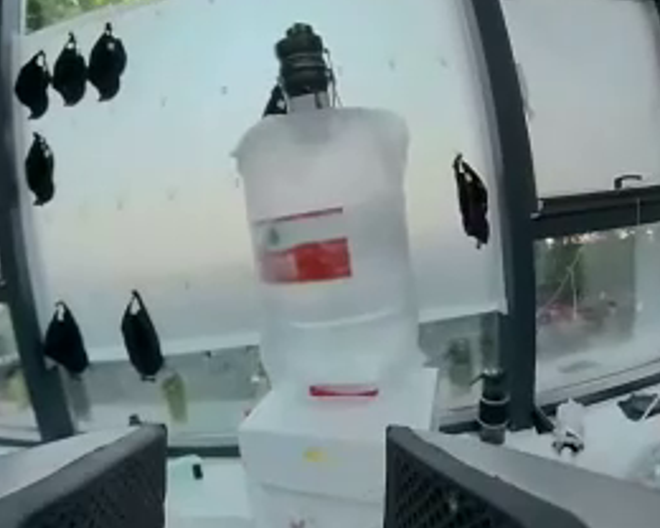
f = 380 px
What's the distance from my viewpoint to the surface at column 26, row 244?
Approximately 1.115 meters
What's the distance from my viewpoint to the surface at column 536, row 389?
Approximately 1.319 meters
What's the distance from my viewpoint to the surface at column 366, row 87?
Approximately 1.158 meters
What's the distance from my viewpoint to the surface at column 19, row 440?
Approximately 1.178 meters
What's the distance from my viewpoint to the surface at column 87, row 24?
Approximately 1.061 meters
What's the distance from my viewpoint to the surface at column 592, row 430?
Approximately 1.136 meters
